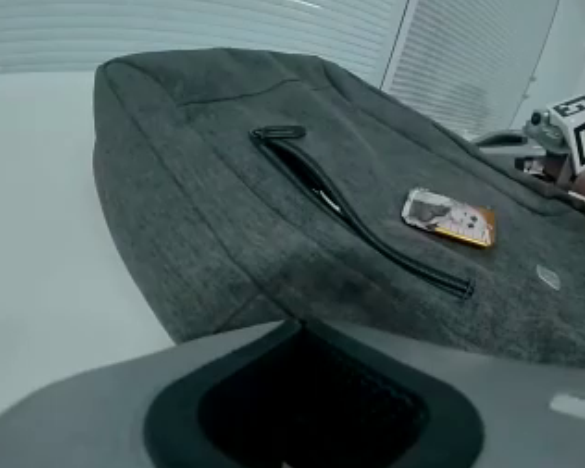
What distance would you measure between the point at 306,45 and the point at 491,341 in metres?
0.66

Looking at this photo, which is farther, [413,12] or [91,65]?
[413,12]

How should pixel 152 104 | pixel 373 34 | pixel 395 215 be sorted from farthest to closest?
1. pixel 373 34
2. pixel 395 215
3. pixel 152 104

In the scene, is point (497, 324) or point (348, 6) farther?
point (348, 6)

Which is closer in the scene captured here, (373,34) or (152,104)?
(152,104)

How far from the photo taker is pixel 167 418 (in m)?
0.05

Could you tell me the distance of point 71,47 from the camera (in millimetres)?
364

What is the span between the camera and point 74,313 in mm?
117

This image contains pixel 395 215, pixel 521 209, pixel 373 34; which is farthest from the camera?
pixel 373 34

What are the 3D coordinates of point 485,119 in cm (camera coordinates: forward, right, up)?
(108.3, 91.7, 51.4)

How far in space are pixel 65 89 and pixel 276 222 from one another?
1.309 ft

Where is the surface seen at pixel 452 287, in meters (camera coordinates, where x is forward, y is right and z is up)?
(0.142, 0.087, -0.032)

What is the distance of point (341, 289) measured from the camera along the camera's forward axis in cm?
12.9

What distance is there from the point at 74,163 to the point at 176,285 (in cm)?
17.5

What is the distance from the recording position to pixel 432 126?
283mm

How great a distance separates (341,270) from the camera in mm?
134

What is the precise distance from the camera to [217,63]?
0.20 metres

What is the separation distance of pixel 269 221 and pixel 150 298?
2.57 inches

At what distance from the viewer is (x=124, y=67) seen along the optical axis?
14.8cm

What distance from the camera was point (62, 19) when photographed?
1.060 feet

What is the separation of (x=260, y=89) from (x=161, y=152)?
0.395 feet

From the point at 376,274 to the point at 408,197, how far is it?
9.6cm

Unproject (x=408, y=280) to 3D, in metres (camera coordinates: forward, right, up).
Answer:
(0.140, 0.060, -0.025)
